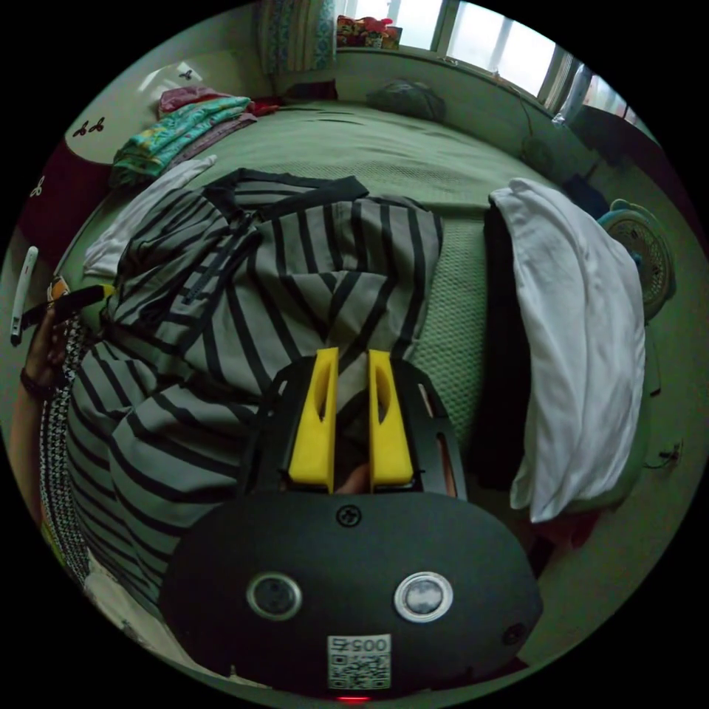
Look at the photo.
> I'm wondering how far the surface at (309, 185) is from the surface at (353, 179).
76 mm
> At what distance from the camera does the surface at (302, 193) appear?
264 mm
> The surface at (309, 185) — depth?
273 mm
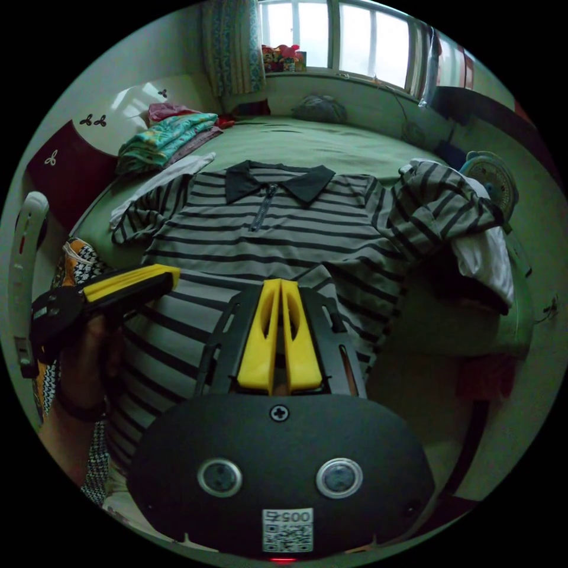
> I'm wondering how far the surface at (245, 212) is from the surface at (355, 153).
559 mm
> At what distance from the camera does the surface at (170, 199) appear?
359 mm
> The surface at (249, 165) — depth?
414 mm
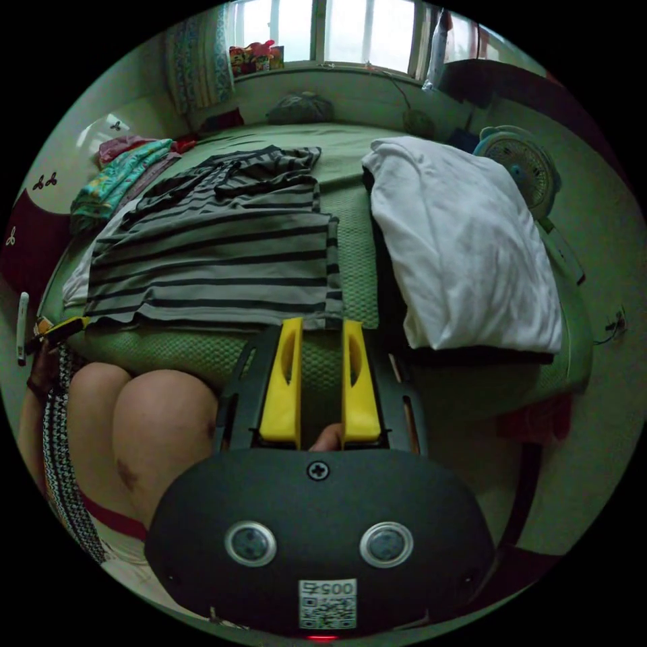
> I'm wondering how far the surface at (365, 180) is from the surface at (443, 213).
264 mm
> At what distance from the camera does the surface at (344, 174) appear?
380 mm
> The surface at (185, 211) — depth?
312 mm
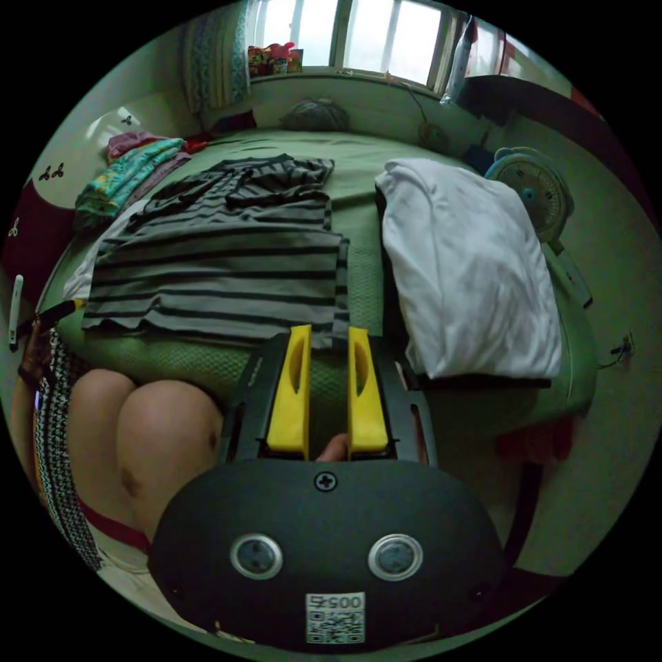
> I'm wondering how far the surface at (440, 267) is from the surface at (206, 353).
277 mm
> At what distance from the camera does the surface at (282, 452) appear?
60 mm
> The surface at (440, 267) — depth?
122 mm
